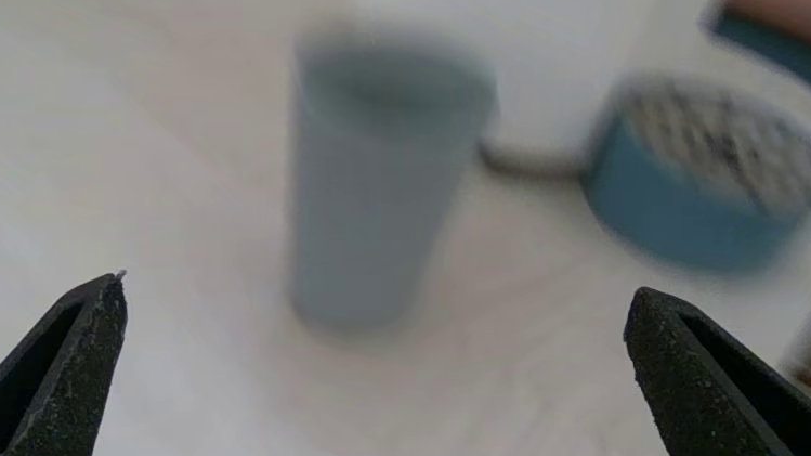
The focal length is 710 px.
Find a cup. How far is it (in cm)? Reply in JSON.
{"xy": [377, 189], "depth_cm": 25.5}
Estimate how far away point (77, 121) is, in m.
0.418
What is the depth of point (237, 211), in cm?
37.5
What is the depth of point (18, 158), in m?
0.384
